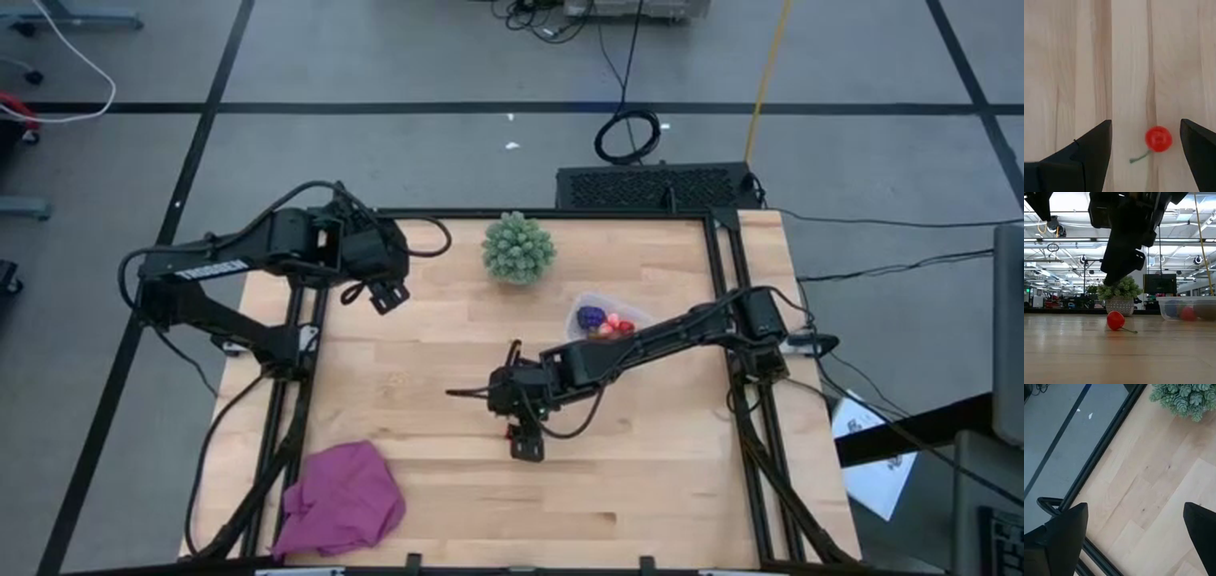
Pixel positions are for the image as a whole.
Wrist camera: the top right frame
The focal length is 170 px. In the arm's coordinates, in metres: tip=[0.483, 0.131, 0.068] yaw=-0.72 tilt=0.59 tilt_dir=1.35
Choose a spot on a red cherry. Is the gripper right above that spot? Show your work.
Red cherry: pixel (1159, 139)
Where the gripper would land: (1158, 126)
Gap right in the picture ≈ 0.001 m
Gap up in the picture ≈ -0.012 m
Picture right, in the arm's axes = (cos(yaw), sin(yaw)) = (cos(-0.72), sin(-0.72)) = (0.752, -0.659)
Picture up, in the arm's axes = (-sin(yaw), cos(yaw)) = (0.659, 0.752)
Move = gap right × picture right + gap up × picture up = 0.001 × (0.752, -0.659) + (-0.012) × (0.659, 0.752) = (-0.007, -0.010) m
Goal = tip + move = (0.483, 0.131) + (-0.007, -0.010) = (0.476, 0.121) m
Distance to move = √((-0.007)² + (-0.010)²) = 0.012 m
Lined up (within 0.02 m)? 0.012 < 0.02, so yes
